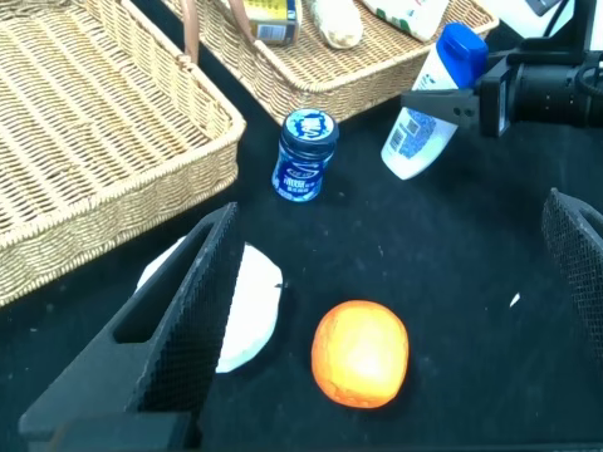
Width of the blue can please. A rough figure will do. 0.04 meters
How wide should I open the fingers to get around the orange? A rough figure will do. 0.07 meters
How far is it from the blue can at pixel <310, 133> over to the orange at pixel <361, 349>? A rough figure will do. 0.18 meters
